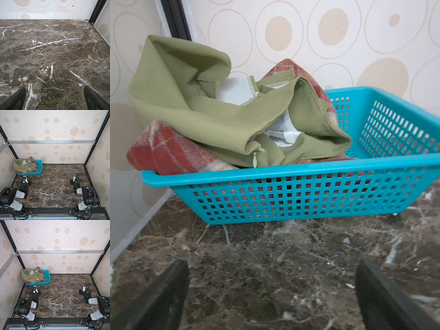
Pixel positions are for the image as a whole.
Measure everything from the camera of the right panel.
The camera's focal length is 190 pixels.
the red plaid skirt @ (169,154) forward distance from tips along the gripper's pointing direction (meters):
0.101
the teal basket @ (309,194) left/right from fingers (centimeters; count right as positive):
4.7
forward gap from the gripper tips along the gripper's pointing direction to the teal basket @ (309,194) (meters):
0.116
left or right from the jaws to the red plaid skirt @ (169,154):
left
